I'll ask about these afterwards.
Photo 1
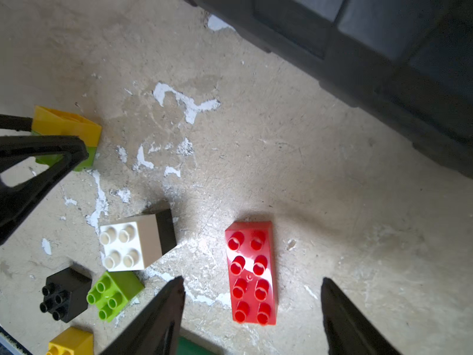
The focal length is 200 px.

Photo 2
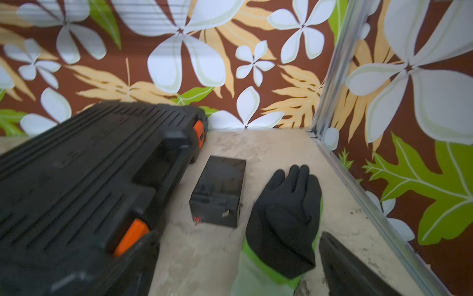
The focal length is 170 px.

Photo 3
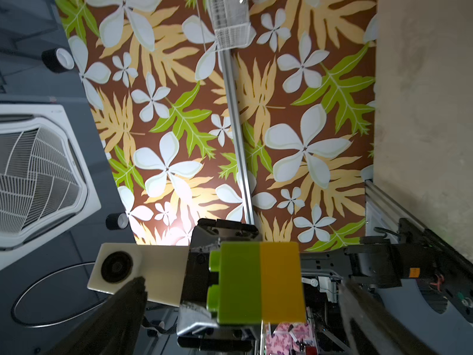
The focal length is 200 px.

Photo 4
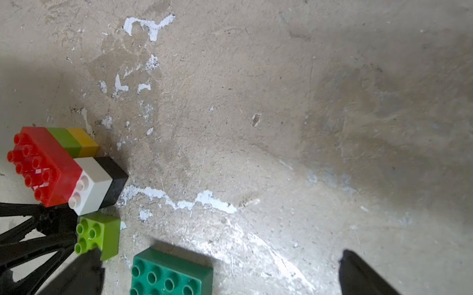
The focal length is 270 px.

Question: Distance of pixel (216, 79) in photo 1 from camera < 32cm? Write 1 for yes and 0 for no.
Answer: 1

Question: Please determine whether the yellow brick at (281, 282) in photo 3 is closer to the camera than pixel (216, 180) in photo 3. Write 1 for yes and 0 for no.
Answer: 1

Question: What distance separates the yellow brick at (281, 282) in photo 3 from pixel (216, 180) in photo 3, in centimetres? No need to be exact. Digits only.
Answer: 65

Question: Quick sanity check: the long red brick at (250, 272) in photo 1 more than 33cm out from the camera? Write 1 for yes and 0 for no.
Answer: 0

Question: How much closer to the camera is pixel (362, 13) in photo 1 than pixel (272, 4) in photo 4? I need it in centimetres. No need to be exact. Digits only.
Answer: 13

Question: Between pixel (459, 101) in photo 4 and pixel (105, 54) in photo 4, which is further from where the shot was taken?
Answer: pixel (105, 54) in photo 4

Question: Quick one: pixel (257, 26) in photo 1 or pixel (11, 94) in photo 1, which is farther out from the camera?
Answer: pixel (11, 94) in photo 1

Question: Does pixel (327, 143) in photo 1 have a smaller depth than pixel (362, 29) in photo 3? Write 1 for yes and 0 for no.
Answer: 1

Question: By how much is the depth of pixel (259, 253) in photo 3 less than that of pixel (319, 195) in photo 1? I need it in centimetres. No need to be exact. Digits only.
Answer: 4

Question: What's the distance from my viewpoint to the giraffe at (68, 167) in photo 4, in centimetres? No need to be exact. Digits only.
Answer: 20

